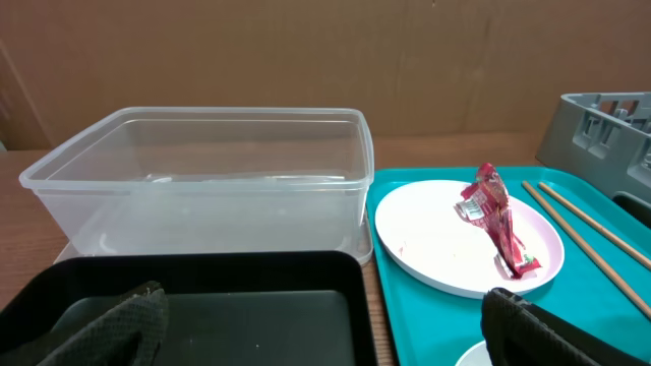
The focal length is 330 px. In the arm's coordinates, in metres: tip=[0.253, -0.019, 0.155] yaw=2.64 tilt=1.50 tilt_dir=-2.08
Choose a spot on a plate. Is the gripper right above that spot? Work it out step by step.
Plate: pixel (441, 248)
Going straight down, the gripper lands: below the image
Offset right in the image: about 0.124 m
Offset up in the image: about 0.200 m
Image right, in the arm's axes = (cos(yaw), sin(yaw)) = (cos(2.64), sin(2.64)) = (-0.877, 0.481)
Image up, in the arm's axes = (-sin(yaw), cos(yaw)) = (-0.481, -0.877)
Move = offset right * image right + offset up * image up = 0.124 * (-0.877, 0.481) + 0.200 * (-0.481, -0.877) = (-0.205, -0.116) m
Target = tip + move = (0.253, -0.019) + (-0.205, -0.116) = (0.048, -0.135) m
Length of the move = sqrt((-0.205)^2 + (-0.116)^2) = 0.236 m
Lined up (within 0.02 m)? 0.236 >= 0.02, so no
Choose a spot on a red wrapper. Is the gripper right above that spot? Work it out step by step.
Red wrapper: pixel (482, 208)
Going straight down, the gripper lands: below the image
Offset right in the image: about 0.178 m
Offset up in the image: about 0.241 m
Image right, in the arm's axes = (cos(yaw), sin(yaw)) = (cos(2.64), sin(2.64)) = (-0.877, 0.481)
Image up, in the arm's axes = (-sin(yaw), cos(yaw)) = (-0.481, -0.877)
Move = offset right * image right + offset up * image up = 0.178 * (-0.877, 0.481) + 0.241 * (-0.481, -0.877) = (-0.272, -0.126) m
Target = tip + move = (0.253, -0.019) + (-0.272, -0.126) = (-0.019, -0.145) m
Length of the move = sqrt((-0.272)^2 + (-0.126)^2) = 0.300 m
Lined up (within 0.02 m)? 0.300 >= 0.02, so no
